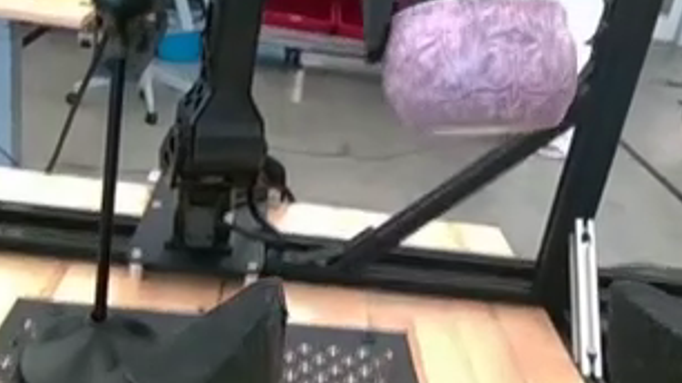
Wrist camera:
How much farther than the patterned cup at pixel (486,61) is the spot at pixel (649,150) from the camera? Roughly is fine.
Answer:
431 cm
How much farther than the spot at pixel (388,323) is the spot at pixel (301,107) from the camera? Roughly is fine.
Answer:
346 cm
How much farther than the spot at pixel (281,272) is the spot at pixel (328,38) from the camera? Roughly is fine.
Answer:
412 cm
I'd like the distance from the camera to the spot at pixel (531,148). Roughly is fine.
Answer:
67 cm
